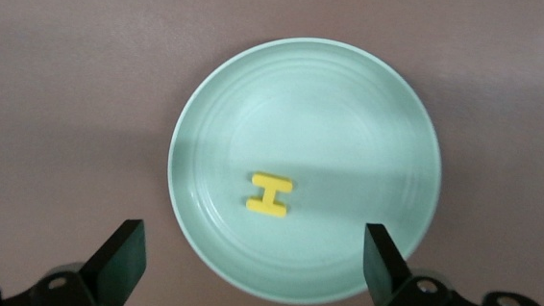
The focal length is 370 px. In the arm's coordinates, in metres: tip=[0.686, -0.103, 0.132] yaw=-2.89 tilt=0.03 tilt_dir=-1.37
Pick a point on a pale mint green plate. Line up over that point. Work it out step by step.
Pale mint green plate: pixel (312, 111)
Spot straight below the gripper: (265, 169)
Gap right in the picture ≈ 0.037 m
Gap up in the picture ≈ 0.046 m
Picture right, in the arm's axes = (cos(yaw), sin(yaw)) = (cos(-2.89), sin(-2.89)) = (-0.969, -0.249)
Picture up, in the arm's axes = (-sin(yaw), cos(yaw)) = (0.249, -0.969)
Move = gap right × picture right + gap up × picture up = 0.037 × (-0.969, -0.249) + 0.046 × (0.249, -0.969) = (-0.024, -0.054) m
Target = tip + move = (0.686, -0.103) + (-0.024, -0.054) = (0.662, -0.157) m
Distance to move = √((-0.024)² + (-0.054)²) = 0.059 m
Lined up before the move (within 0.02 m)? 0.059 ≥ 0.02, so no
